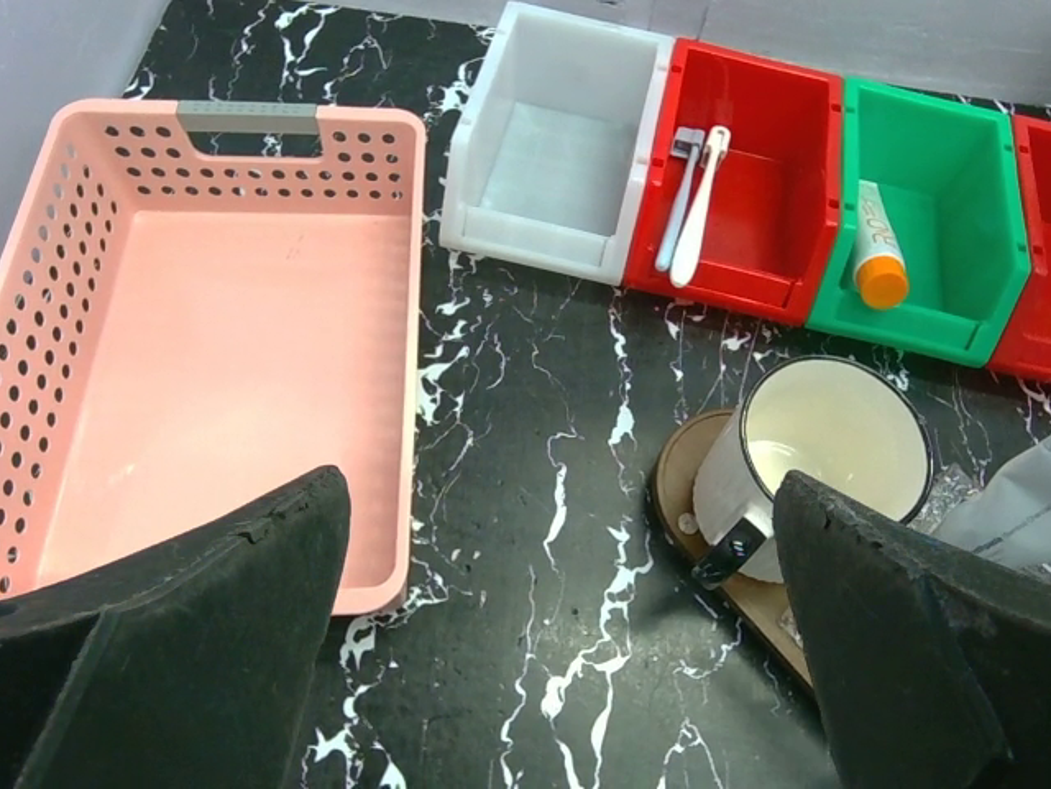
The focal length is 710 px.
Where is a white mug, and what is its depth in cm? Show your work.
Location: (823, 423)
Edge pixels: (696, 515), (913, 409)
Apparent size = √((913 - 696)² + (515 - 409)²) = 242 px
True size ≈ 11.6 cm
Distance from the camera = focal length × true size / apparent size = 710 × 11.6 / 242 = 34.0 cm
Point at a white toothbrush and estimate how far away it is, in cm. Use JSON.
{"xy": [716, 140], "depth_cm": 52.6}
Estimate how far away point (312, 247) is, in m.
0.473
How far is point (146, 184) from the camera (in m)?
0.450
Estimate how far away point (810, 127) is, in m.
0.511
